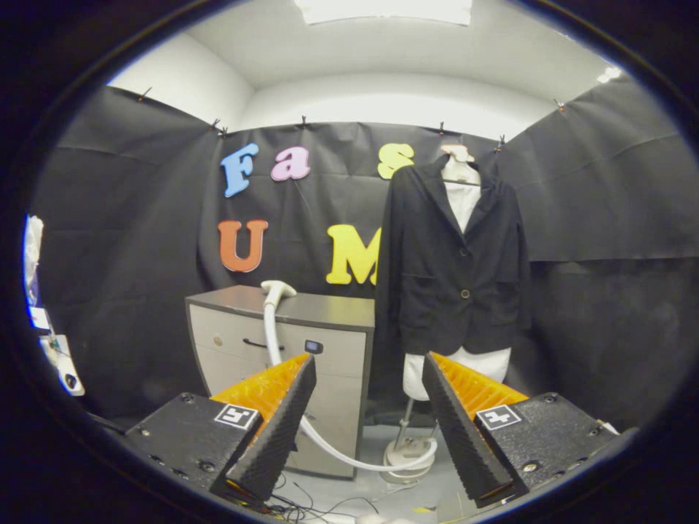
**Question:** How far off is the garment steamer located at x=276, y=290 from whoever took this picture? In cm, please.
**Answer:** Approximately 63.4 centimetres.

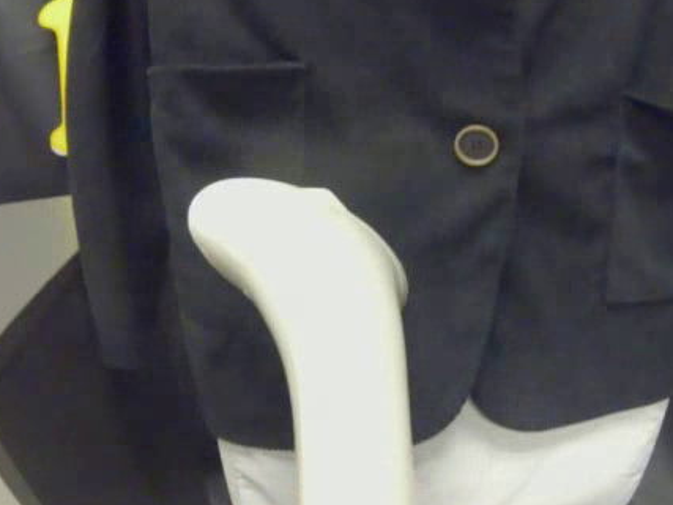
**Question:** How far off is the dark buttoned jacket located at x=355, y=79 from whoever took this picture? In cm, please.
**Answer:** Approximately 23.9 centimetres.

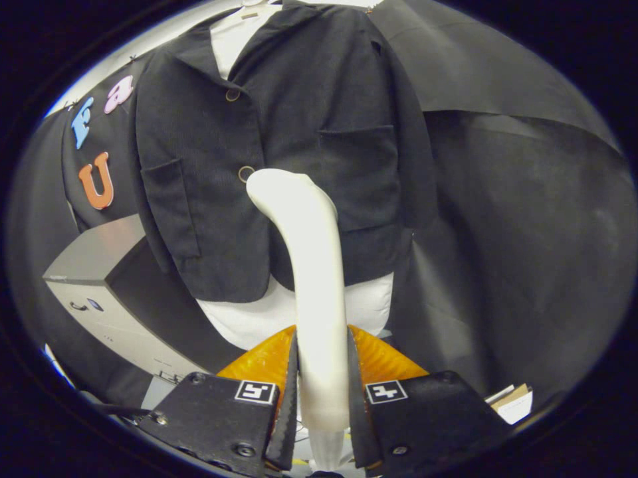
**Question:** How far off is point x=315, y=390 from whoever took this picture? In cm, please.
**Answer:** Approximately 8.9 centimetres.

